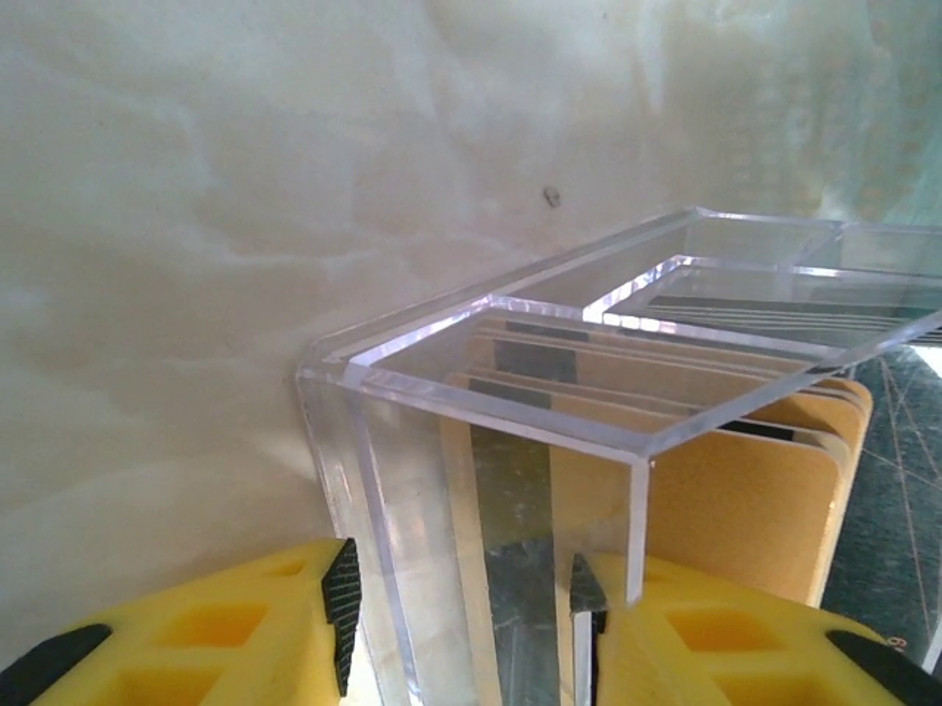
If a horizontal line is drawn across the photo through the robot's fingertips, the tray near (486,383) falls above it.
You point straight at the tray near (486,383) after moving 2 millimetres right and 36 millimetres up.
